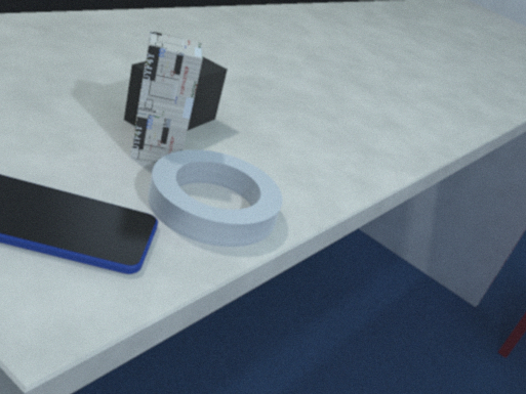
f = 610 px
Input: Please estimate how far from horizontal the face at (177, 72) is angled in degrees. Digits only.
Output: 90
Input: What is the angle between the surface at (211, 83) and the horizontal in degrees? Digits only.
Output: 90
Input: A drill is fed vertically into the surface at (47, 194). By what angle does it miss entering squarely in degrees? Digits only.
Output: 0
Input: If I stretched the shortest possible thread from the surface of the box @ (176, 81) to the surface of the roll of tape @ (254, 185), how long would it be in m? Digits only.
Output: 0.008
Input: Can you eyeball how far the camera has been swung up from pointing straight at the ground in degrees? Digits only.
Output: 59
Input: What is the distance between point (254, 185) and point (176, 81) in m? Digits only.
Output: 0.114
